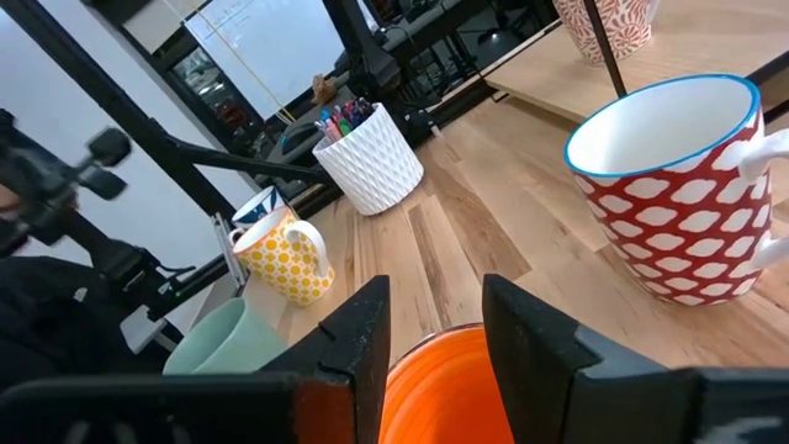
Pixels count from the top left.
**If the white handle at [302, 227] were moved to the other side of the orange round ceramic mug at [441, 402], which way would it travel in the picture, right or left?**
Right

**An arrow drawn on the photo from the white blue-rimmed mug at [694, 121] to the white handle points which way horizontally, left or right?**
Left

**Rebuilding this photo as paper cutout layers, should the orange-patterned mug at [280, 246] be placed behind the white blue-rimmed mug at [694, 121]?**
Yes

**Suppose the frame gets spun around a half turn. Would the white blue-rimmed mug at [694, 121] then be to the right or left of the orange-patterned mug at [280, 246]?**
Left

**Filling the blank in 'the orange-patterned mug at [280, 246] is to the ___ of the orange round ceramic mug at [441, 402]', which word makes it false, right or left?**
Right

**If an object sitting exactly at the photo's centre swapped places with the green mug at [234, 343], which way would the green mug at [234, 343] move, right or left?**
Right

